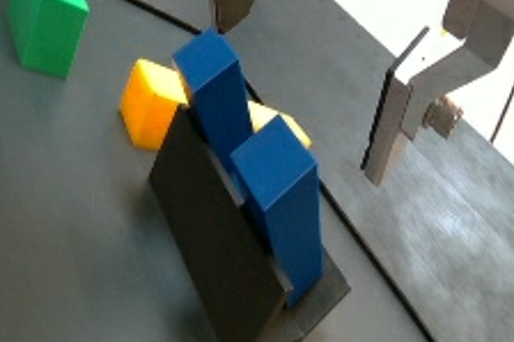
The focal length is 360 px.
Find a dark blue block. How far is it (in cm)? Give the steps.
Position in the image: (212, 76)
Edge pixels: (194, 109), (244, 91)
Apparent span = √((244 - 194)² + (109 - 91)²) = 53 px
True span ≈ 3.1 cm
Distance = focal length · true span / apparent span = 360 · 3.1 / 53 = 21.1 cm
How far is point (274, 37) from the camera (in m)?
0.567
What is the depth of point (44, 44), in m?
0.246
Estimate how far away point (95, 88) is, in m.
0.284
